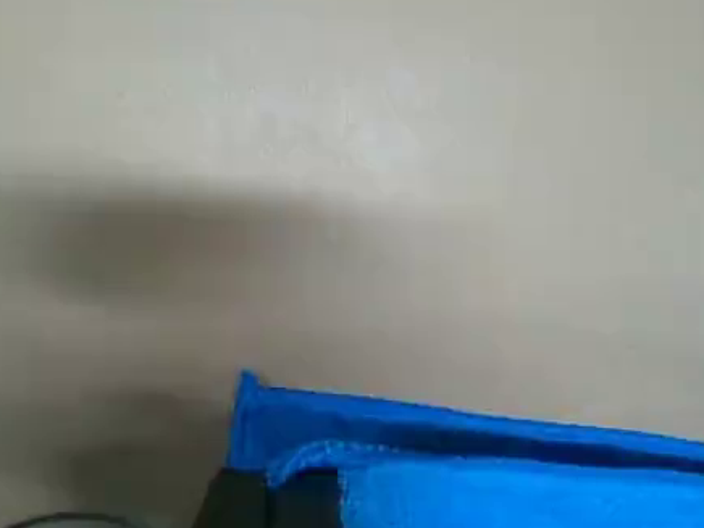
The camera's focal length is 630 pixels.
Q: Measure point (520,228) to point (199,168), straight line. Measure in millimeters.
A: 108 mm
Q: distance camera point (664,213)
Measure in millimeters.
A: 223 mm
Q: Give the depth of point (520,228) relative to the camera. Measure in millimeters.
A: 215 mm
Q: Depth of point (199,168) from the viewer (millimeters)?
A: 195 mm
Q: Estimate the camera's range to point (438,68). Measure in millimeters.
A: 204 mm
Q: Depth reading at point (525,244) (millimeters)?
A: 216 mm
Q: Need depth of point (622,65) from the camera. Measure in millimeters.
A: 214 mm
